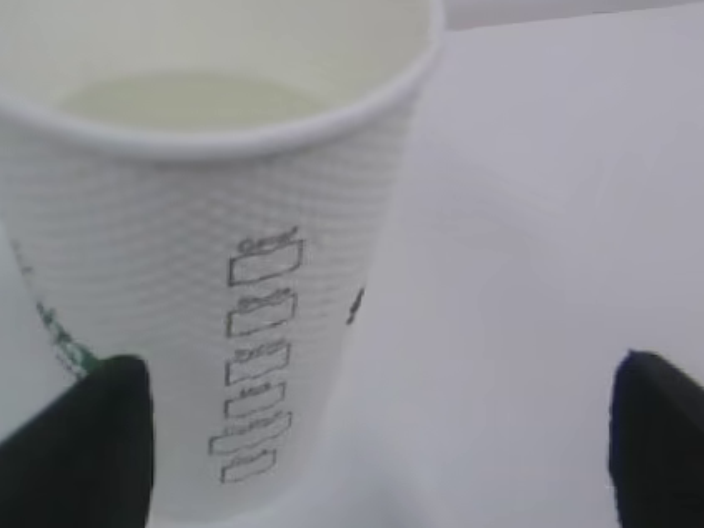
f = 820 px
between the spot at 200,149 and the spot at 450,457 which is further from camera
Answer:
the spot at 450,457
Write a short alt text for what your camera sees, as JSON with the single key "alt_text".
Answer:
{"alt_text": "A white cup with a column of small outlined boxes on its side, on a pale surface between two dark gripper tips."}
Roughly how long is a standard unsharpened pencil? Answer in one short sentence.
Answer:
A standard unsharpened pencil is about 19 centimetres long.
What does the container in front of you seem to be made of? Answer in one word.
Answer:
Paper
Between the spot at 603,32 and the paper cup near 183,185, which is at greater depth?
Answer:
the spot at 603,32
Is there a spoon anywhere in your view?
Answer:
No, there isn't.
